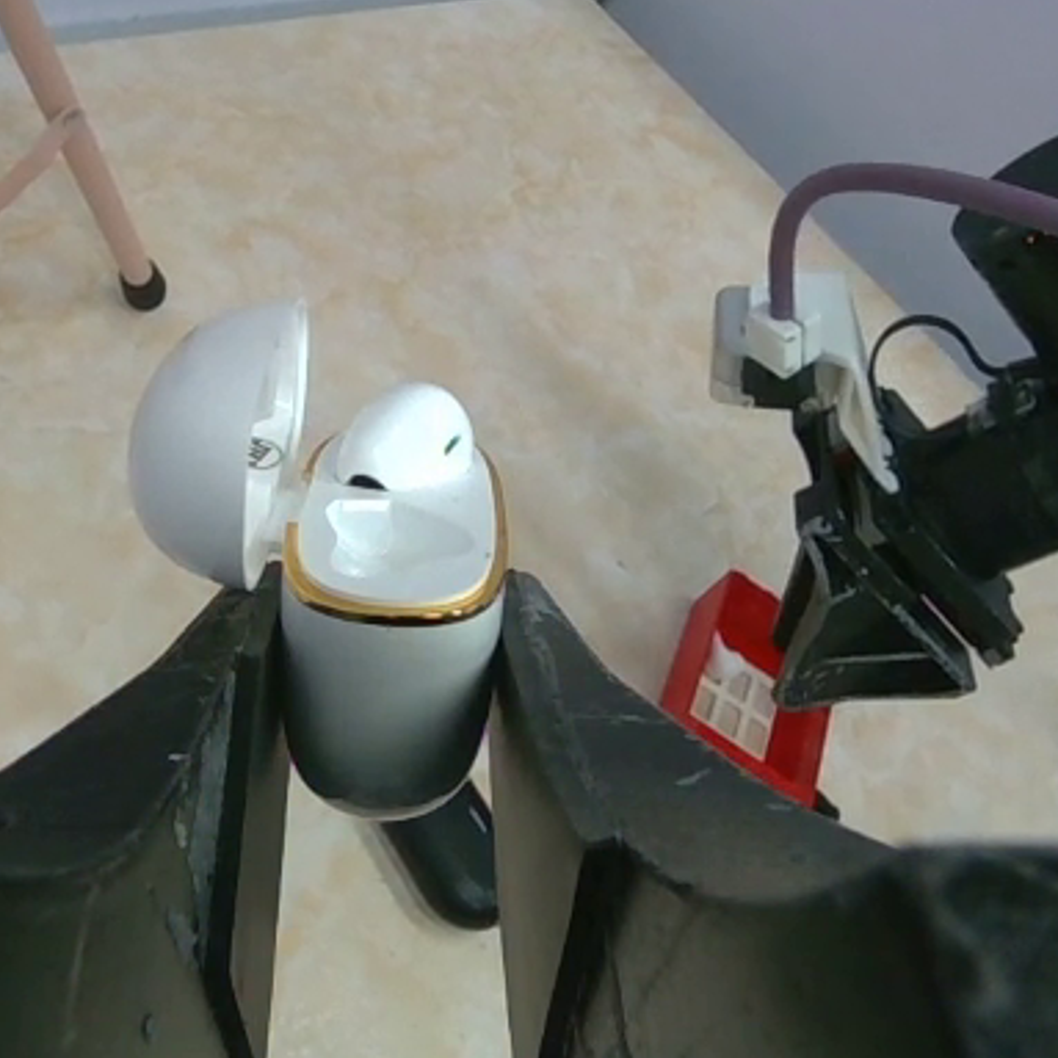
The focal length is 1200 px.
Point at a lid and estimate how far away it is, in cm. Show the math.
Position in the image: (222, 407)
Edge pixels: (191, 571), (237, 310)
Apparent size = √((237 - 191)² + (571 - 310)²) = 265 px
True size ≈ 2.8 cm
Depth = focal length · true size / apparent size = 1200 · 2.8 / 265 = 12.7 cm
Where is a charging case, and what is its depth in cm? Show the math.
Position in the image: (393, 559)
Edge pixels: (208, 323), (477, 748)
Apparent size = √((477 - 208)² + (748 - 323)²) = 503 px
True size ≈ 5.2 cm
Depth = focal length · true size / apparent size = 1200 · 5.2 / 503 = 12.4 cm
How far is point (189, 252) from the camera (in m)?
0.594
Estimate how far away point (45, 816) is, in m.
0.073
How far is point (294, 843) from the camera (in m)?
0.433
